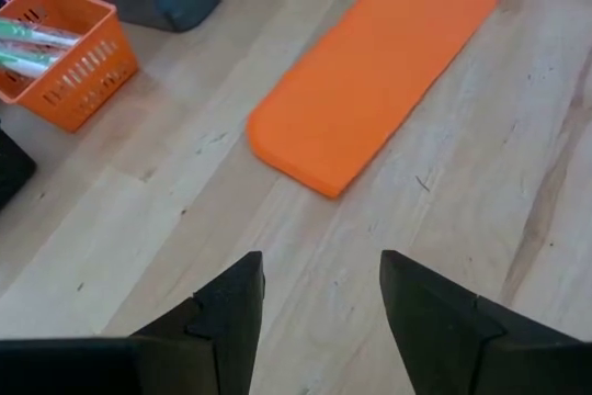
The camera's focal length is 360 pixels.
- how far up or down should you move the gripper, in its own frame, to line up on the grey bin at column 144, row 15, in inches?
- It's 4.2 inches up in the gripper's frame.
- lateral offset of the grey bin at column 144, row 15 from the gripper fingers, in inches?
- It's 5.9 inches to the left.
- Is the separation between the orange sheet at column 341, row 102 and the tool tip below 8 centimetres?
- No
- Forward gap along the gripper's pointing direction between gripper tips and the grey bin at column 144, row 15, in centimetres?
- Approx. 28.8 centimetres.
